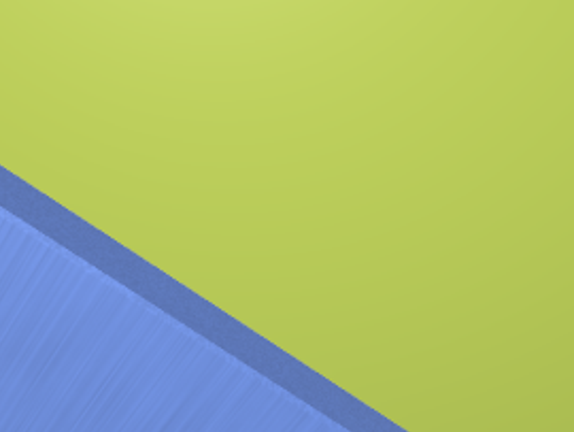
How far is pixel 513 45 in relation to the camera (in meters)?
0.918

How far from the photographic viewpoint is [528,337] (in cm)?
104.4

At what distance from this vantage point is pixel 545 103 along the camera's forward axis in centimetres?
93.9

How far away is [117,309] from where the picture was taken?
0.719 ft

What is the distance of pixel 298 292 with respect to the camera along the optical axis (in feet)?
3.377

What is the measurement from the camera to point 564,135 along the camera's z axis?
951 millimetres

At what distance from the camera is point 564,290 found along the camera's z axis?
1020 millimetres

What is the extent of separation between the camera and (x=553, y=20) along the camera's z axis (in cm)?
90.8
